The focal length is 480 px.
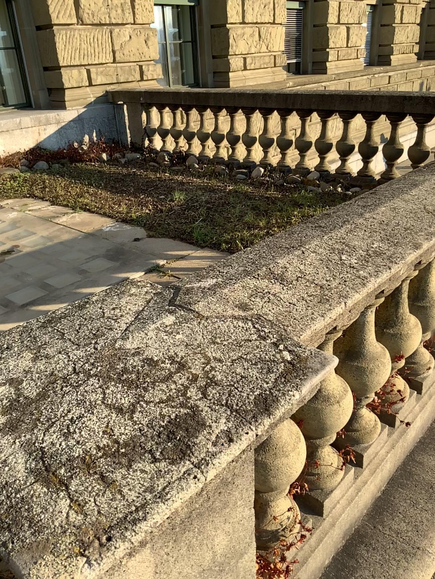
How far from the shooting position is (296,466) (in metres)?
1.34

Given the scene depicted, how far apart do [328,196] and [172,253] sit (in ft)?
6.13

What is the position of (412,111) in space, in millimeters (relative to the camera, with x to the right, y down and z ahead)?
(1814, -1599, 4461)

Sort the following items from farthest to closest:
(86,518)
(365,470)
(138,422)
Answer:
(365,470) → (138,422) → (86,518)

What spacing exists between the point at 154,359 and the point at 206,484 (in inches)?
9.2

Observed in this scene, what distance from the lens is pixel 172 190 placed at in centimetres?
471

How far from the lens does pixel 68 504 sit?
1.75 ft

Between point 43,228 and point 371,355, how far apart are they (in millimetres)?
3051

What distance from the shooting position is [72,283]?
295cm

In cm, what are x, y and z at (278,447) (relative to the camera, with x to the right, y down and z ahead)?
(16, 41, 121)

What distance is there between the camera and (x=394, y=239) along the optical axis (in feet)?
4.00

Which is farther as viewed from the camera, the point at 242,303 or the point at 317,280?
the point at 317,280

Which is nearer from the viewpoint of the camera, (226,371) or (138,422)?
(138,422)

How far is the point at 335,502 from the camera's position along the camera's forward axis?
157 centimetres

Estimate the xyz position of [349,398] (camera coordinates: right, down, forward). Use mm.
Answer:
(427, 371, 1553)

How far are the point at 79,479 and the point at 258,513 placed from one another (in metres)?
0.86

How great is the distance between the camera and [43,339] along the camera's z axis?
84 centimetres

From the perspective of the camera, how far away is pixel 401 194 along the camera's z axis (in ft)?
5.05

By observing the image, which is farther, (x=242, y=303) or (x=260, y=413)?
(x=242, y=303)

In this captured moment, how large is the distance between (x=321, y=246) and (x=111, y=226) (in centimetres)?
297

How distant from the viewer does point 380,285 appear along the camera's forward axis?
3.62 feet

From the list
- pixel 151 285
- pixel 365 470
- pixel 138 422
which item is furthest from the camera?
pixel 365 470

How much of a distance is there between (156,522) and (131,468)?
78 mm
